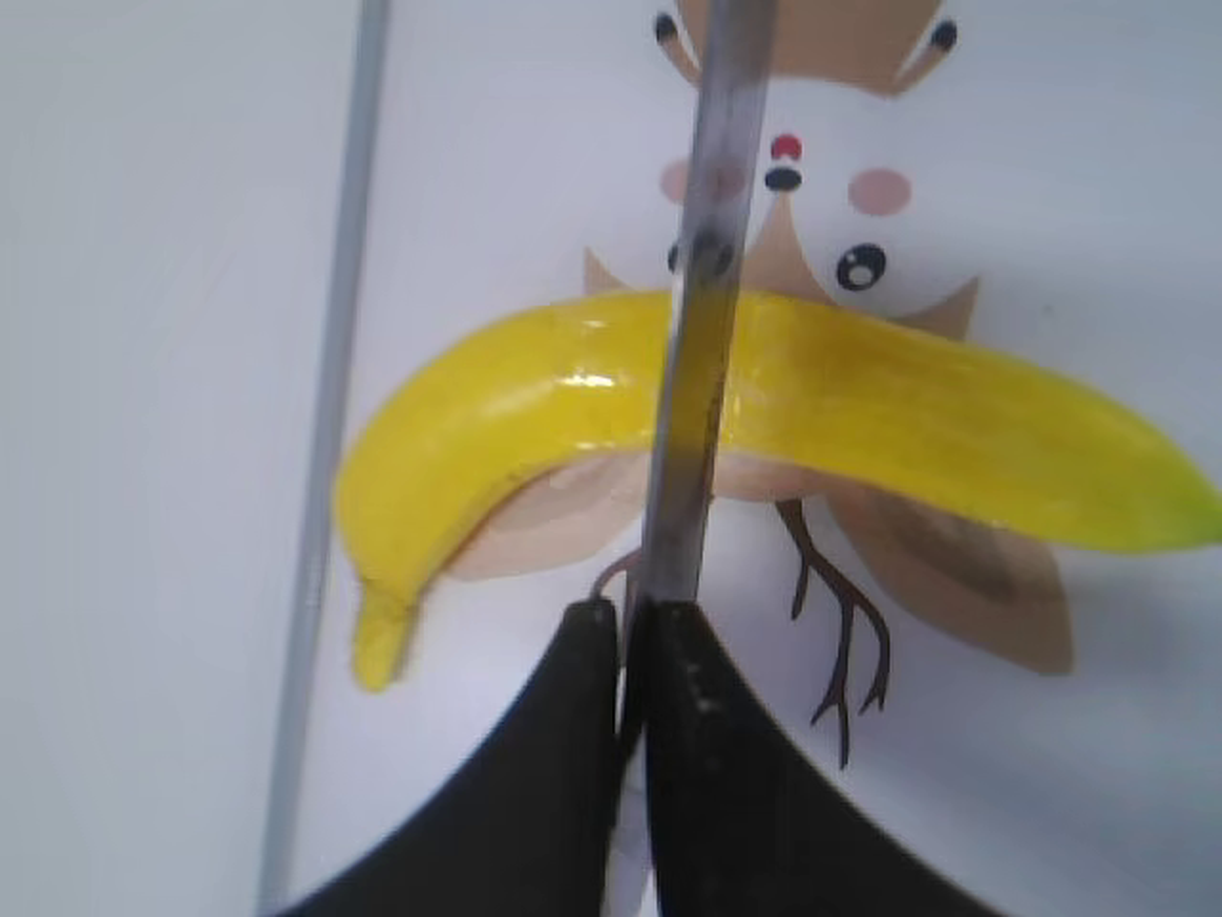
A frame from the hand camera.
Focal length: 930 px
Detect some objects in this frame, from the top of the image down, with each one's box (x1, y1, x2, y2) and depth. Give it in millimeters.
1. white cartoon tray: [288, 0, 1222, 917]; 209 mm
2. yellow banana: [334, 290, 1222, 692]; 177 mm

